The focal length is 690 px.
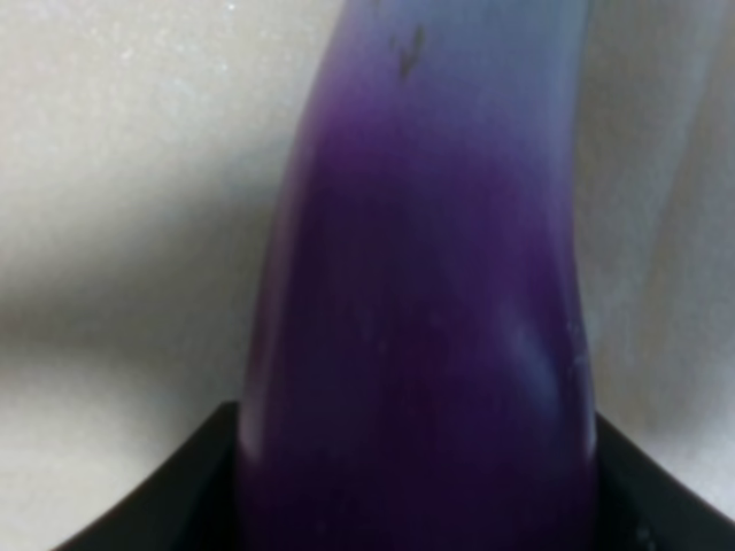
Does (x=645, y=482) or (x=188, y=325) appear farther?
(x=188, y=325)

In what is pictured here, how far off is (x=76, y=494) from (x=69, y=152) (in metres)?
0.06

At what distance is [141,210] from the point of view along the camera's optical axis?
0.12 m

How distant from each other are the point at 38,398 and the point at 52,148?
44mm

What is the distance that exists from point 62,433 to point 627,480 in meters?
0.10

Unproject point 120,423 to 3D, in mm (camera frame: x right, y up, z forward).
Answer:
(-46, -26, 127)

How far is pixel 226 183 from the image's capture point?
0.396 feet

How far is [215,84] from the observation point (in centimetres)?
11.8

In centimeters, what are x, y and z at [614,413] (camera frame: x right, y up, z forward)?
(4.6, -2.6, 13.4)

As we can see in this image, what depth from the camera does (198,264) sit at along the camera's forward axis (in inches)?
4.83

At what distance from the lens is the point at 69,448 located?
127 millimetres

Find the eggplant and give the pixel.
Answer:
[419,323]

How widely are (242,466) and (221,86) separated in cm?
6.3

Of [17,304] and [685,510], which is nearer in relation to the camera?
[685,510]

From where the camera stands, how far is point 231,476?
0.313ft

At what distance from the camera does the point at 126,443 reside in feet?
0.42

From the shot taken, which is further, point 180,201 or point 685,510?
point 180,201

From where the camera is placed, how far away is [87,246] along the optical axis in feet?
0.40
